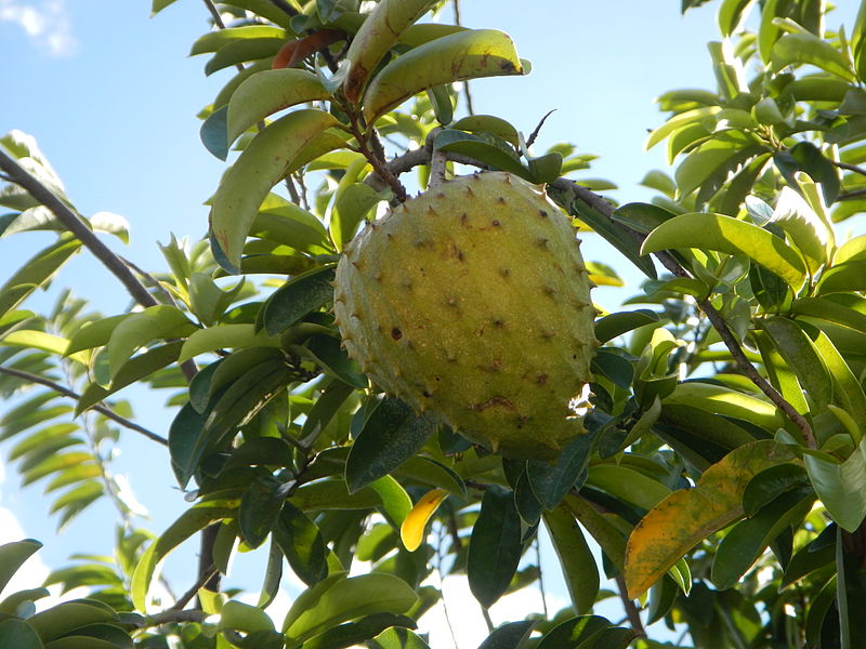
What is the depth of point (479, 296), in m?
0.793
